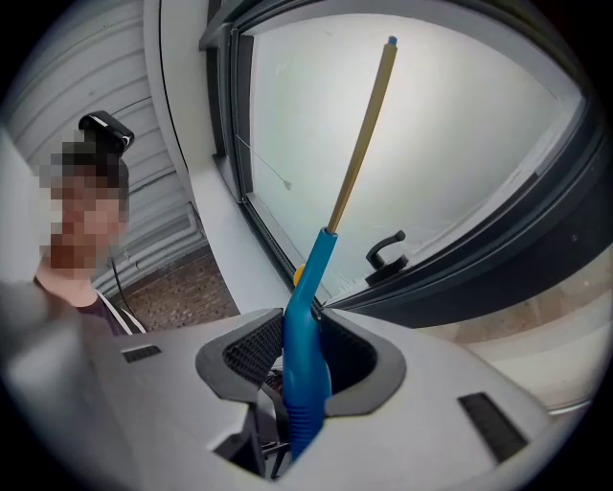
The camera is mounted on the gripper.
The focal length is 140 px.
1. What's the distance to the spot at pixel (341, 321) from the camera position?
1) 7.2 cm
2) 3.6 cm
1
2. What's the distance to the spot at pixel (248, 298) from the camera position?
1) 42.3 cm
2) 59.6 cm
2
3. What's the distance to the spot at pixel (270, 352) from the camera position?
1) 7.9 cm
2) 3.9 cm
1
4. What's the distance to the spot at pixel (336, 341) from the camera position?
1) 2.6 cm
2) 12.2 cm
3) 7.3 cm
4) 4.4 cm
3
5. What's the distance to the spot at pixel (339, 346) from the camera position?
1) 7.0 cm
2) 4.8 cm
1
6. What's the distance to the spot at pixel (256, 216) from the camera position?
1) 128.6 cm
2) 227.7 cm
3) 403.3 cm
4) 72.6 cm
4
